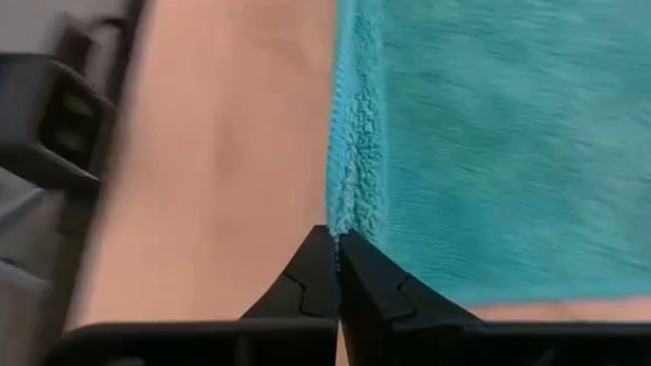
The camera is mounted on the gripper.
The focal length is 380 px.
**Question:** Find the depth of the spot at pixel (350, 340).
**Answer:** approx. 3.5 in

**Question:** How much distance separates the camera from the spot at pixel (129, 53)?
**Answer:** approx. 8.6 in

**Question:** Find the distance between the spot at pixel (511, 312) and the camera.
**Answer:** approx. 5.7 in

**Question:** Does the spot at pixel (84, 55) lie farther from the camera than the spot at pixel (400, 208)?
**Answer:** yes

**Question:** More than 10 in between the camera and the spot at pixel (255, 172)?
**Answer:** no

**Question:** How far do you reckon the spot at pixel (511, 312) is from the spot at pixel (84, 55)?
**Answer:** approx. 10.0 in

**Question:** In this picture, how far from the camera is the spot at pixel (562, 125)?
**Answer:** approx. 6.7 in

